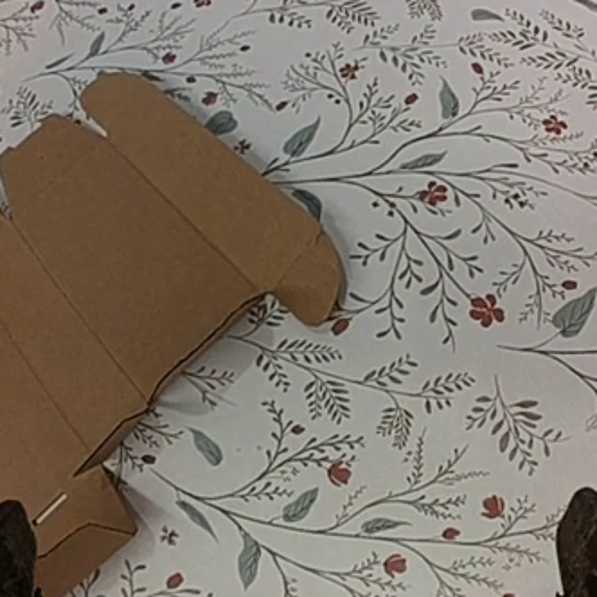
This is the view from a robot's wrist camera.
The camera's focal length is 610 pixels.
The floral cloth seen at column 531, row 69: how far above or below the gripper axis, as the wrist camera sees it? 0.02m up relative to the gripper axis.
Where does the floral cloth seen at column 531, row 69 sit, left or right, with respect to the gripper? I'm going with right.
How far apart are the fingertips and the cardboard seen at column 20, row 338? Something like 0.33m.
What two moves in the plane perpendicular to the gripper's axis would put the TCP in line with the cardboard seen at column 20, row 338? Go 0.17m left and 0.13m down.
